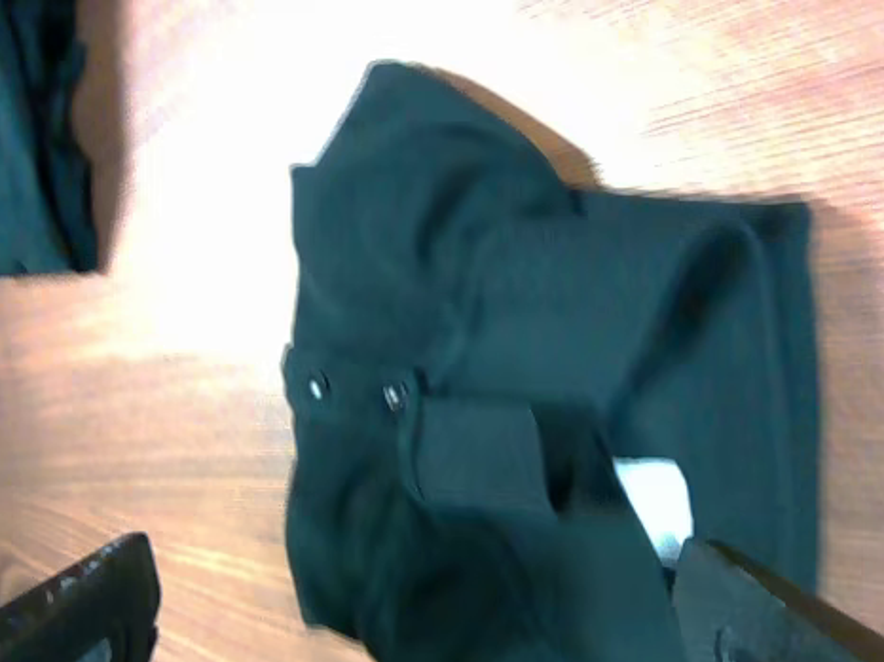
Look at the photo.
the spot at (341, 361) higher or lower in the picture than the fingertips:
higher
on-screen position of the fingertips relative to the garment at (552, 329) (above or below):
below
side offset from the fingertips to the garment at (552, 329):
3.9 cm right
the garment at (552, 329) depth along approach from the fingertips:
11.3 cm
